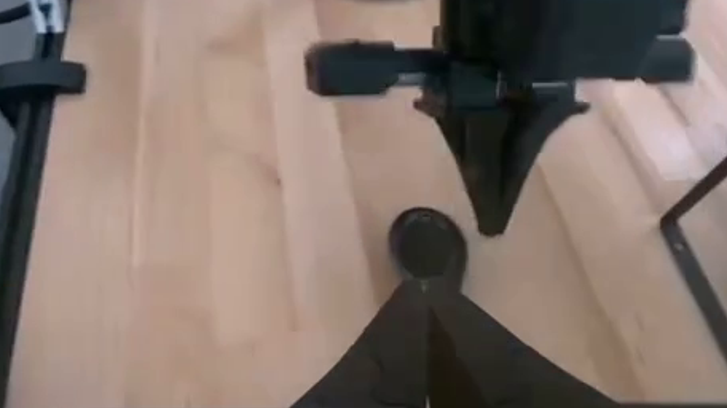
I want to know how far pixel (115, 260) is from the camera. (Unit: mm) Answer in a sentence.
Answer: The z-distance from the camera to pixel (115, 260) is 304 mm.
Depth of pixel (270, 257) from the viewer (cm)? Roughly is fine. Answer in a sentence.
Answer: The z-distance from the camera to pixel (270, 257) is 31 cm.
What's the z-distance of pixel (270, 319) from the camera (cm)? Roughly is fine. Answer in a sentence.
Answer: From the viewpoint of this photo, pixel (270, 319) is 29 cm away.
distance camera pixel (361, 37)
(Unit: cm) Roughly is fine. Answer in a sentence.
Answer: The depth of pixel (361, 37) is 43 cm.
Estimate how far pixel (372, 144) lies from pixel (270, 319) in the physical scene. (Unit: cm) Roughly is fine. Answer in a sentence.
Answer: The distance of pixel (270, 319) from pixel (372, 144) is about 15 cm.
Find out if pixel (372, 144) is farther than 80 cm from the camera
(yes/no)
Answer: no
